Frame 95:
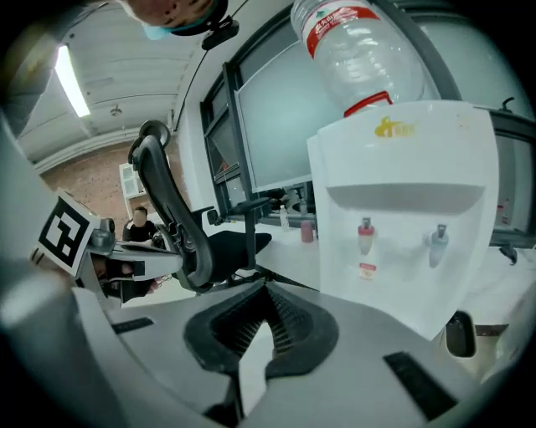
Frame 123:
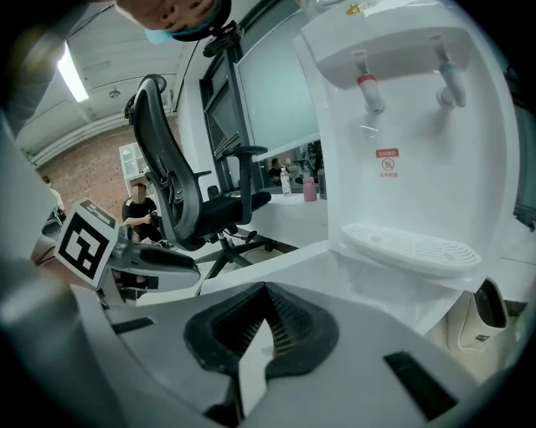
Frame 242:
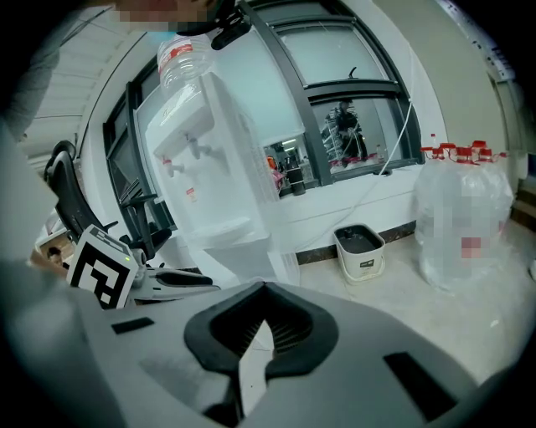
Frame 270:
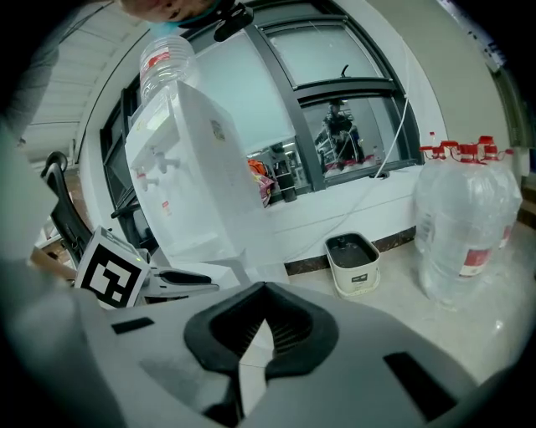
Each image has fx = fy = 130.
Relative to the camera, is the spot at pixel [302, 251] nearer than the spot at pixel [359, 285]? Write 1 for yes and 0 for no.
0
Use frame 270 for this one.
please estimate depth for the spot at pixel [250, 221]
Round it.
36cm
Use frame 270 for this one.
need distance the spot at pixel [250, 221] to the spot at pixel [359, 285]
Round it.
44cm
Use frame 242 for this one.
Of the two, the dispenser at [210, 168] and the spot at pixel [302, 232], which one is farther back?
The spot at pixel [302, 232]
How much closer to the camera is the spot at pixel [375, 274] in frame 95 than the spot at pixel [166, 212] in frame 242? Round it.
103cm
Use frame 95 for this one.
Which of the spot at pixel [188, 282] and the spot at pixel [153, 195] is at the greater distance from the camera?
The spot at pixel [153, 195]
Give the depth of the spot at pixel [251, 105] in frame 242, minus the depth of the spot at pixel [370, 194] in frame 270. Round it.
26cm
